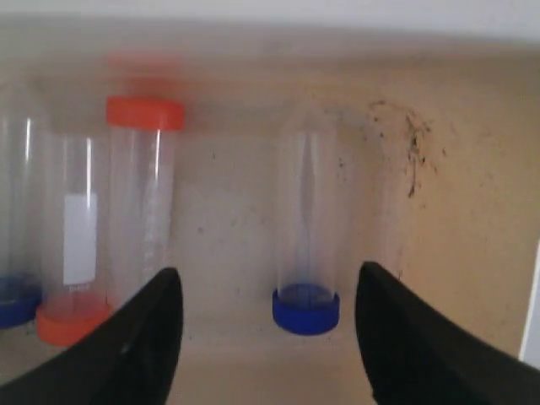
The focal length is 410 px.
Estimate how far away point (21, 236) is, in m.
0.208
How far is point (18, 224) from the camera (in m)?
0.207
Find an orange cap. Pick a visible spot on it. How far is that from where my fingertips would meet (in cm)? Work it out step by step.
Where the fingertips would meet: at (266, 295), depth ≈ 12.0 cm
Orange cap: at (130, 111), depth ≈ 19.2 cm
Ahead = object depth − fingertip depth = 19.2 − 12.0 = 7.2 cm
Right of the fingertips ≈ -6.3 cm
Down from the fingertips ≈ -6.5 cm
Total distance = √(ahead² + right² + down²) = √(7.2² + (-6.3)² + (-6.5)²) = 11.6 cm
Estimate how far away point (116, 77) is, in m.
0.195
